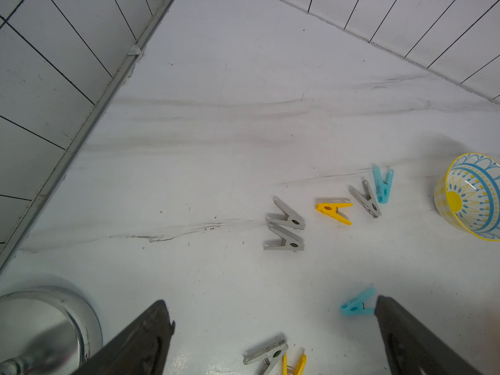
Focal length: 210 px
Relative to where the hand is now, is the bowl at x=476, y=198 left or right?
I'm going with right.
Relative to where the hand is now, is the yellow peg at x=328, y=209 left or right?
I'm going with right.
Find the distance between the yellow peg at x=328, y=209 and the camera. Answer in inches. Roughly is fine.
The camera is 12 inches from the yellow peg at x=328, y=209.
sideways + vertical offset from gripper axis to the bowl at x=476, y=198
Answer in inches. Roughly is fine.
In the end effector's frame, pointing the fingers straight at the bowl at x=476, y=198 calls for a shift of 13 inches to the right and 3 inches down.
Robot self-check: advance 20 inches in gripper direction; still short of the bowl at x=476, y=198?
No
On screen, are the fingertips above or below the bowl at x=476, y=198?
In the photo, the fingertips are below the bowl at x=476, y=198.
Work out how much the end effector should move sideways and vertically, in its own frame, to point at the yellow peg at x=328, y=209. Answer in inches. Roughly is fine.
In the gripper frame, pointing the fingers straight at the yellow peg at x=328, y=209 calls for a shift of 4 inches to the right and 3 inches down.
